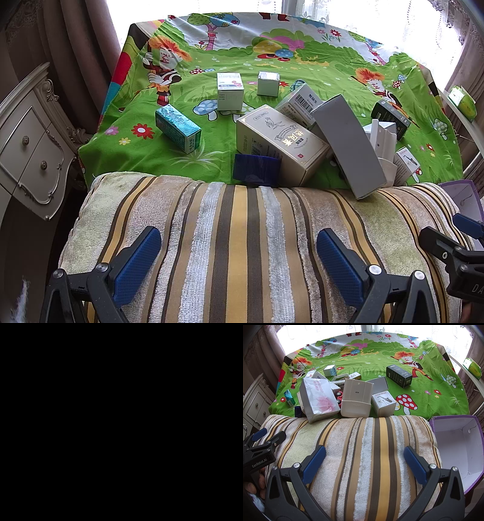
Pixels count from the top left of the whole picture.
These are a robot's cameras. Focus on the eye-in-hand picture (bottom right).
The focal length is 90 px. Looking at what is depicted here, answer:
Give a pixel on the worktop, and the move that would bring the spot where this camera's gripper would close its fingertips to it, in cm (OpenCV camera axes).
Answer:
(431,375), offset (28.8, -22.8, 16.3)

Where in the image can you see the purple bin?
(458, 445)

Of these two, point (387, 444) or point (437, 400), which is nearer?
point (387, 444)

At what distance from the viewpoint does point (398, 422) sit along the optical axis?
0.14 meters

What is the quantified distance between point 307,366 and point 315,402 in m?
0.45

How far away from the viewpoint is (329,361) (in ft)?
1.44

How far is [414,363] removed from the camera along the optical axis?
350 millimetres

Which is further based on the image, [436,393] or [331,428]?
[436,393]

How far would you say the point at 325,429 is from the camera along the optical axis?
131 millimetres

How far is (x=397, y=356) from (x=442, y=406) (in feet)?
1.14

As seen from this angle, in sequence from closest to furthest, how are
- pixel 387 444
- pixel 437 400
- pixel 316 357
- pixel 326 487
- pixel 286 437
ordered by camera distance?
pixel 326 487 < pixel 387 444 < pixel 286 437 < pixel 437 400 < pixel 316 357

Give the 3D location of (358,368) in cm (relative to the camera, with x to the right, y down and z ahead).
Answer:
(-2.8, -20.9, 34.2)

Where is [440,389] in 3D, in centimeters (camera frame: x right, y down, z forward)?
(28.8, -11.4, 25.0)

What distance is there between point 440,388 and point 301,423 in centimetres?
44.6

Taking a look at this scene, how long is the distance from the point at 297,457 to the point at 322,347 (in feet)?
2.25

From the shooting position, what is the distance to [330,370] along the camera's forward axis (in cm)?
27.1

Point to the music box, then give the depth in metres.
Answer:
(383, 403), 0.180 metres

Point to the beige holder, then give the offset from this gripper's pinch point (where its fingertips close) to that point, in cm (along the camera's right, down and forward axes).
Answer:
(356,400), offset (-1.9, -7.6, 6.7)

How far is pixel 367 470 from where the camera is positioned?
83 mm

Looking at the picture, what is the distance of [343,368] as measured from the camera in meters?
0.36

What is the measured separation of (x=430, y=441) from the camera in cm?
10.9

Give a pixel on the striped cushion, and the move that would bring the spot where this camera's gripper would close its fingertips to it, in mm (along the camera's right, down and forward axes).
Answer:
[363, 445], offset (-2, -6, -26)
